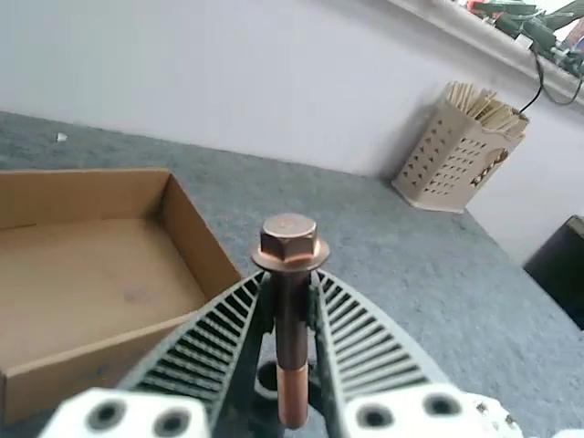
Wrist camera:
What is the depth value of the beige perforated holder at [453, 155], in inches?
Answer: 23.1
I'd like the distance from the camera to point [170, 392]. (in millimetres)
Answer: 83
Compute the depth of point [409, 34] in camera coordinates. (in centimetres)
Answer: 50.8
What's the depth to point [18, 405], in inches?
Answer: 8.4
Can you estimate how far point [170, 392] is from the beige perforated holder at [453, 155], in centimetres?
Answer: 57.8
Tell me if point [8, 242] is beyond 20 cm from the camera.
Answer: yes
